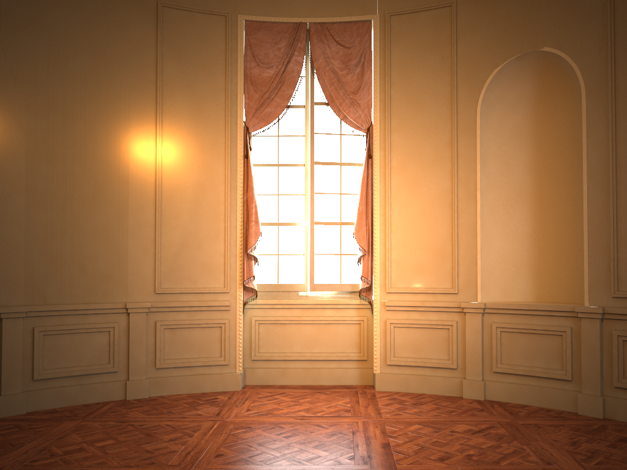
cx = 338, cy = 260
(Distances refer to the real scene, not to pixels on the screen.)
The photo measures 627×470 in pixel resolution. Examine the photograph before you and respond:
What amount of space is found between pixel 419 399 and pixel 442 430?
992 mm

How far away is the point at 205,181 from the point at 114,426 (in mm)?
2413

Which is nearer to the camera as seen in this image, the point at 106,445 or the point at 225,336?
the point at 106,445

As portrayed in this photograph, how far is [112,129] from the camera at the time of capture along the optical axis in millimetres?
5011

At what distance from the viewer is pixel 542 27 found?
188 inches

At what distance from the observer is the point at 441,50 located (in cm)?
527

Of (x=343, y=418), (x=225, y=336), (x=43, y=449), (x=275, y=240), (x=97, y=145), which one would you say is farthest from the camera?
(x=275, y=240)

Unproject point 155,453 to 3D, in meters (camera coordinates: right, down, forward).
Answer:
(-1.18, 1.24, 3.50)

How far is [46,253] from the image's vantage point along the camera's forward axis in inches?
184

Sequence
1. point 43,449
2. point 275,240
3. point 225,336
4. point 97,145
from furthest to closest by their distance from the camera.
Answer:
1. point 275,240
2. point 225,336
3. point 97,145
4. point 43,449

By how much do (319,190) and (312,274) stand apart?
870 millimetres

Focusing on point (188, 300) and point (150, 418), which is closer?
point (150, 418)

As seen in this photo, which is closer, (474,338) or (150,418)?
(150,418)

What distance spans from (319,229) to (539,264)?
219 cm

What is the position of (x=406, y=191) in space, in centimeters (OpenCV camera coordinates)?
(67, -68, 535)

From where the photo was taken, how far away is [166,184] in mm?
5222

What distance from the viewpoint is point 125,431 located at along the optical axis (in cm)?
399

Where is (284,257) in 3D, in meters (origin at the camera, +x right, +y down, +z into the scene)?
(-0.57, -0.02, 5.69)

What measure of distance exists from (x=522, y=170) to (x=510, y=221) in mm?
509

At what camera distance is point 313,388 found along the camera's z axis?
5448 mm

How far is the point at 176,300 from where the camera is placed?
17.2ft

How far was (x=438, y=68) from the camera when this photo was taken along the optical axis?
528cm

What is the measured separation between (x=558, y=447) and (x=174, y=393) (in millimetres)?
3413
